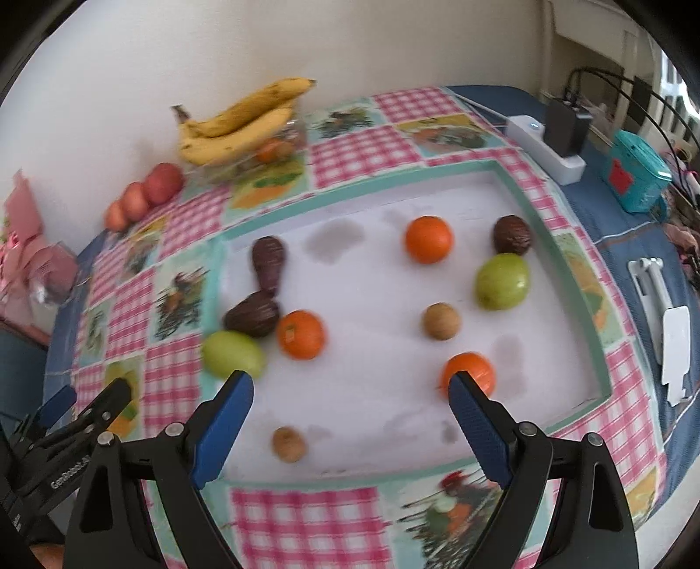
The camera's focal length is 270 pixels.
Q: Is the white tray at (507,174) at less than 10 cm from the camera?
A: no
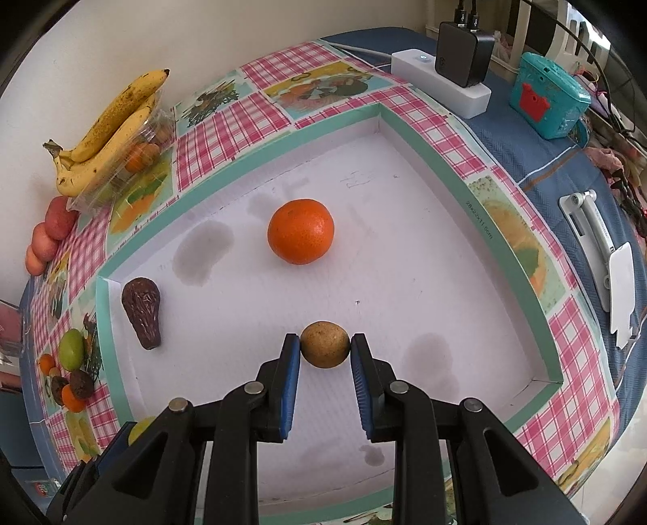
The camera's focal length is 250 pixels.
Q: Is the spot at (432,361) at less than 30 cm from the camera?
A: yes
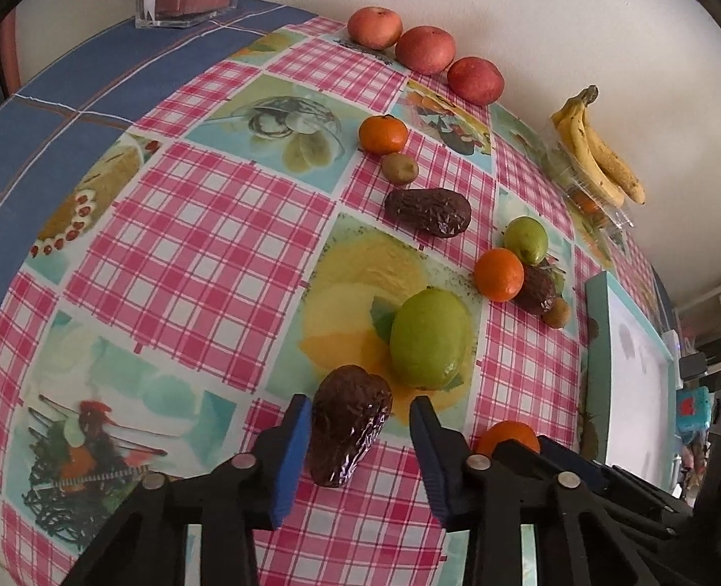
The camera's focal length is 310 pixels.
Q: Is the dark wrinkled avocado at (350,423) at less than 7.6 cm from the camera?
A: no
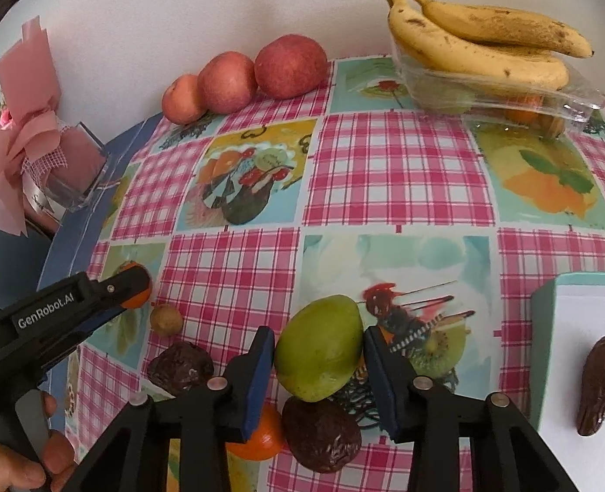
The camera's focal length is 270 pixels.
Q: Is the wrinkled dark-purple passion fruit at (322,434) at less than 20 cm from the camera?
A: yes
